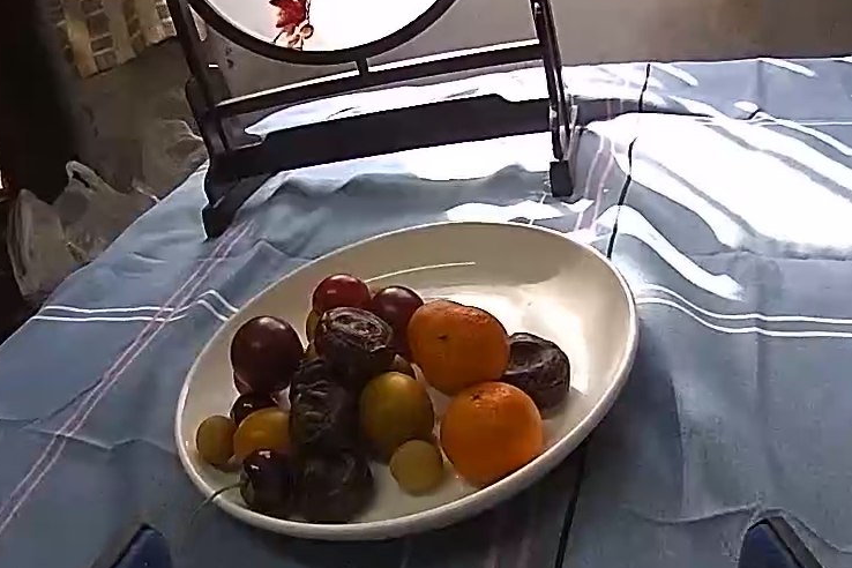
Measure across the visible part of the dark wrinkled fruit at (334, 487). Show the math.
Actual size ≈ 3.6 cm
Opposite edges: (294, 487), (373, 487)
Apparent size = 373 - 294 = 79 px
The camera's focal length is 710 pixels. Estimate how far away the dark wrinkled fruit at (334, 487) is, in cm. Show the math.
Distance = focal length · actual size / apparent size = 710 · 3.6 / 79 = 32.4 cm
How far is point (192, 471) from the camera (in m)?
0.330
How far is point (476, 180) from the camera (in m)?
0.621
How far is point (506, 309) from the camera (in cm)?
43.1
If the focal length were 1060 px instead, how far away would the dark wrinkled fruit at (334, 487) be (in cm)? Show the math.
Distance = focal length · actual size / apparent size = 1060 · 3.6 / 79 = 48.3 cm
